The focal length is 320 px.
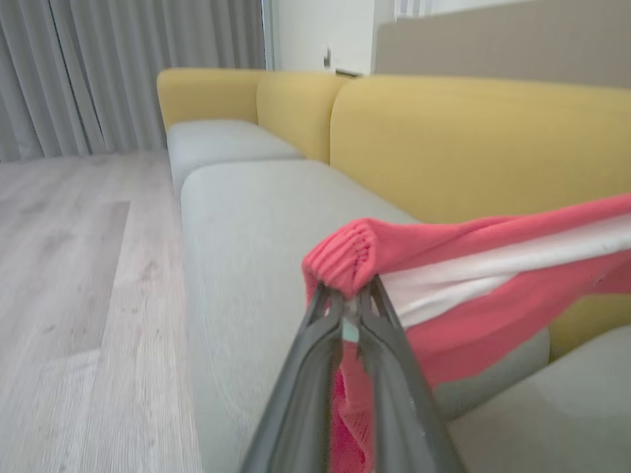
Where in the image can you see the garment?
[518,309]

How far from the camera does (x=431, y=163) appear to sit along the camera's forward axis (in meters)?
0.82

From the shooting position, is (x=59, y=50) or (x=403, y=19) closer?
(x=403, y=19)

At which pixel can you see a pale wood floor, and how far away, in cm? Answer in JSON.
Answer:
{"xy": [25, 262], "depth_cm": 130.3}

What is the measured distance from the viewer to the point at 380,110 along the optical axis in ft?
3.35

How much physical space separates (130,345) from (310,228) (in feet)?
2.02

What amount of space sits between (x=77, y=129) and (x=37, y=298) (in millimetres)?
2263

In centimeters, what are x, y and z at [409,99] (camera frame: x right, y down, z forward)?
(27.2, -39.4, 91.3)

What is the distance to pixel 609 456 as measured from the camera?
0.830ft

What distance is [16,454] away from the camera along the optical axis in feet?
2.13

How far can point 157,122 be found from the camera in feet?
9.87

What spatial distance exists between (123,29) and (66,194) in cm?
153.9

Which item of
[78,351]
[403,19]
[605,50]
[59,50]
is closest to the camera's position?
[605,50]

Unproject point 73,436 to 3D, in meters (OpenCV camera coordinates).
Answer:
(-0.509, 0.422, 0.684)

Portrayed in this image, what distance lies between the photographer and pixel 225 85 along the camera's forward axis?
2.29m

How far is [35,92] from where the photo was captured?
262.5 centimetres

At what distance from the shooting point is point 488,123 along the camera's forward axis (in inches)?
26.06

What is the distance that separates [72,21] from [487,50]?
301.0cm

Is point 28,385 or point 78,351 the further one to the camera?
point 78,351
